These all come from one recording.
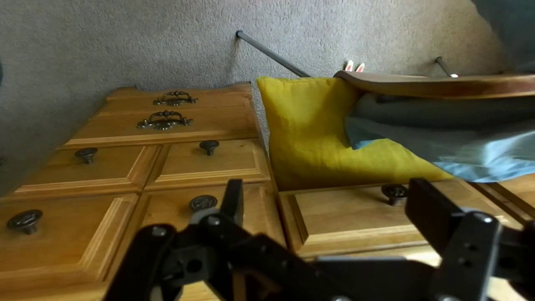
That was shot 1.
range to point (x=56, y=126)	894 mm
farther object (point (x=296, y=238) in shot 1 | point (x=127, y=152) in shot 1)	point (x=127, y=152) in shot 1
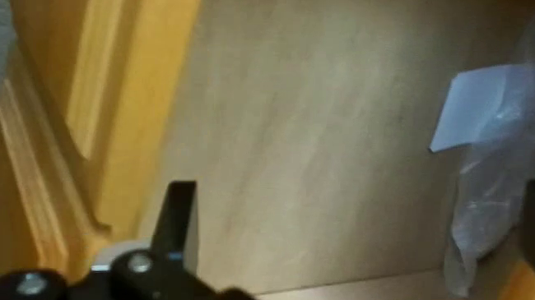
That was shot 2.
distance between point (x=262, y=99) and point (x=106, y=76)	182 mm
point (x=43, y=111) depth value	213 mm
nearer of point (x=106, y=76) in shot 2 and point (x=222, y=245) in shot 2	point (x=106, y=76) in shot 2
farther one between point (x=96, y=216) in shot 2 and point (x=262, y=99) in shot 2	point (x=262, y=99) in shot 2
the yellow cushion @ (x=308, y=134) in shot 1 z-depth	473 mm
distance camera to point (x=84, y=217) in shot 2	174 mm
